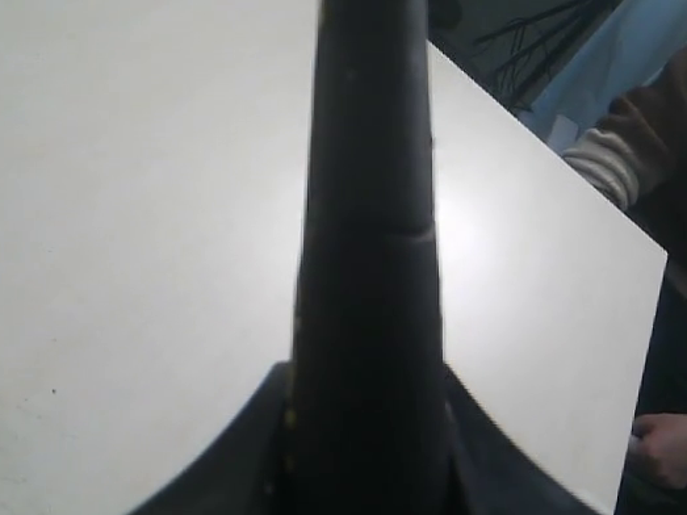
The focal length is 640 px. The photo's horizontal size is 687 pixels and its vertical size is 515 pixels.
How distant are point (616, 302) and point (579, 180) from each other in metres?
0.17

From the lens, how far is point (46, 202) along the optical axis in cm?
40.2

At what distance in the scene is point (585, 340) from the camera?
58.0cm

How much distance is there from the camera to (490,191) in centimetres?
64.0

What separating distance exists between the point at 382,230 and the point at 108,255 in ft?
1.16

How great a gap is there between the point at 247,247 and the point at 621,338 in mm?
372

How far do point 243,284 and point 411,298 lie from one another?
1.194 feet

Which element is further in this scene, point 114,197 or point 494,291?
point 494,291

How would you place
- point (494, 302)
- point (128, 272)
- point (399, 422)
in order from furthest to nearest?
point (494, 302)
point (128, 272)
point (399, 422)

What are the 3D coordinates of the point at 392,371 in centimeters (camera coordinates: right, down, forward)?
(0.6, 1.4, 7.7)

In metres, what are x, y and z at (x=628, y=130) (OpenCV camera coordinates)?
(0.394, -0.176, 0.886)

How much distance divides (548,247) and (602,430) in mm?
183

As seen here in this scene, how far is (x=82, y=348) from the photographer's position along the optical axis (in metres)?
0.36

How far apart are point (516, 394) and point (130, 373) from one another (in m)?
0.29

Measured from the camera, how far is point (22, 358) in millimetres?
346

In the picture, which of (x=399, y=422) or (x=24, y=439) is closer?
(x=399, y=422)

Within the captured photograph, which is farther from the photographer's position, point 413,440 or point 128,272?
point 128,272

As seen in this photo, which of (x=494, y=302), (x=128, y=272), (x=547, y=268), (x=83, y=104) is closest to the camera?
(x=128, y=272)

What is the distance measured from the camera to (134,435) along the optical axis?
1.150 ft

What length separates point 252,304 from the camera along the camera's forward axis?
1.416 feet

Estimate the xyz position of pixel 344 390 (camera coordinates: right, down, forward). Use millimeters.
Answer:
(0, 16, 77)

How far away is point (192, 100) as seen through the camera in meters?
0.51

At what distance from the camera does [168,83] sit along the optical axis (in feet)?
1.67
